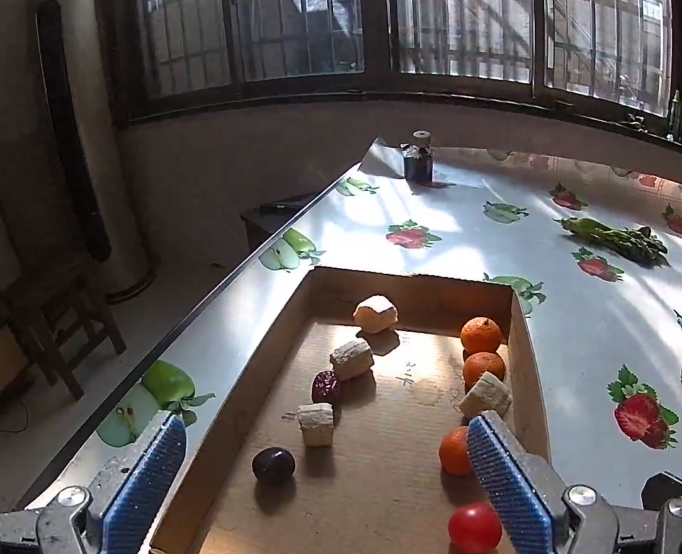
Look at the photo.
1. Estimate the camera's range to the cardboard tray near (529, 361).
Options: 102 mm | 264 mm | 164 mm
264 mm
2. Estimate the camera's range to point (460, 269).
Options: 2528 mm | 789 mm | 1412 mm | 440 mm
440 mm
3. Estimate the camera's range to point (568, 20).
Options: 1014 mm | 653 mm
1014 mm
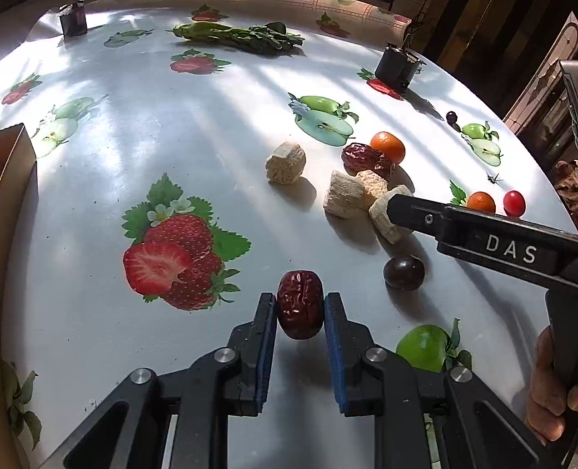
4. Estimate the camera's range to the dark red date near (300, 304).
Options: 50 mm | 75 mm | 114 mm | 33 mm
114 mm
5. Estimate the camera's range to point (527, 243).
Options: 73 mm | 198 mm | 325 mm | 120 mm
73 mm
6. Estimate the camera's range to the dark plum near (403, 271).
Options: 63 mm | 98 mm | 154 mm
154 mm
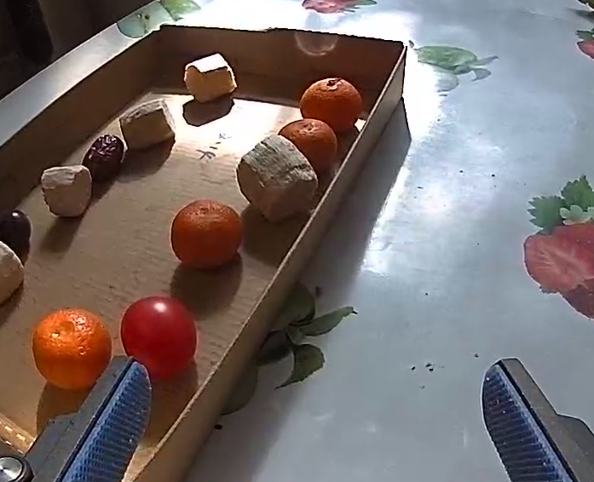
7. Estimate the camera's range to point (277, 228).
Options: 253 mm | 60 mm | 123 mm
253 mm
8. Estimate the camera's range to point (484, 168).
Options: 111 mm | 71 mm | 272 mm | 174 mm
272 mm
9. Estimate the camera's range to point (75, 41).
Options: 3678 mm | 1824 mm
1824 mm
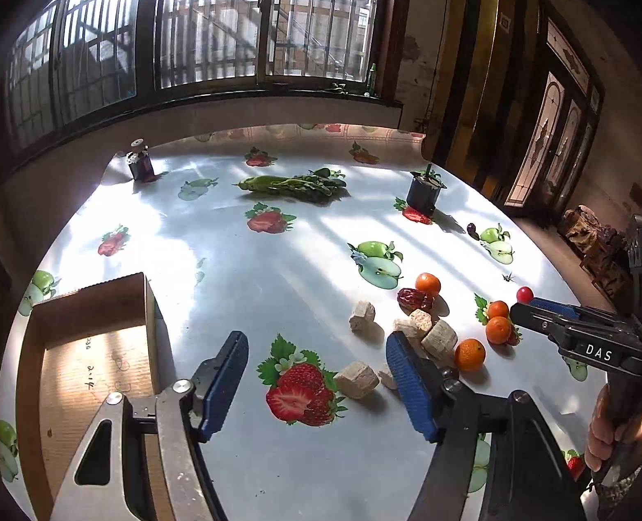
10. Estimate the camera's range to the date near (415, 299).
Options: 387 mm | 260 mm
260 mm
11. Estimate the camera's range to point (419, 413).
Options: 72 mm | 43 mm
72 mm
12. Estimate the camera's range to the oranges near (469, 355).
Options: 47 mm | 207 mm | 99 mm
207 mm
